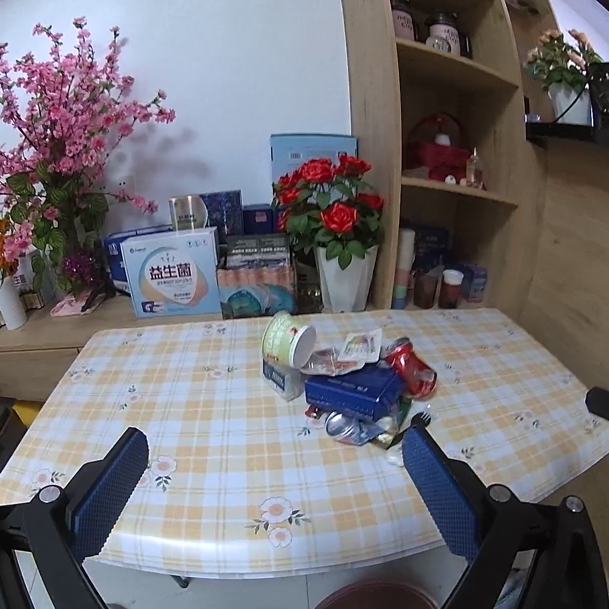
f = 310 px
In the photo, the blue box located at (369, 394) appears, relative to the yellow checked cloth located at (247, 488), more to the right.
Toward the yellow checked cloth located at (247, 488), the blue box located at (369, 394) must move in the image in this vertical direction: down.
